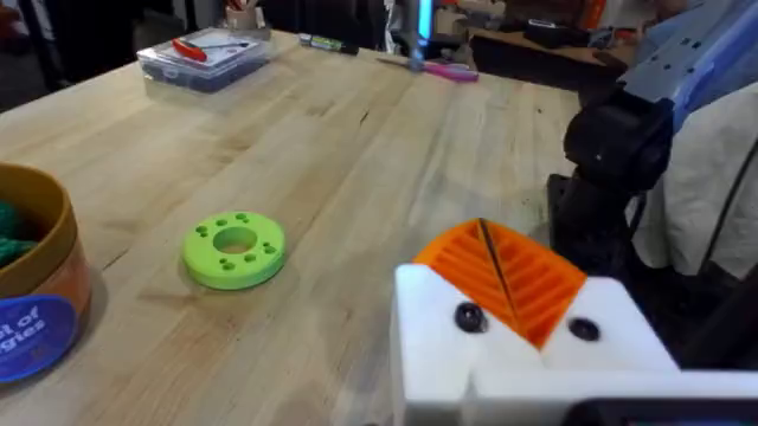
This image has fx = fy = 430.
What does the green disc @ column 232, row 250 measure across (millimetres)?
85 mm wide.
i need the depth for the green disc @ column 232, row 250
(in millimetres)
The depth is 397 mm.
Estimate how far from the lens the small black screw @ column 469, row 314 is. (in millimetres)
Its depth is about 116 mm.
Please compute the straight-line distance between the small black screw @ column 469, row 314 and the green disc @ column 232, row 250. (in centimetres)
My estimate is 32 cm.
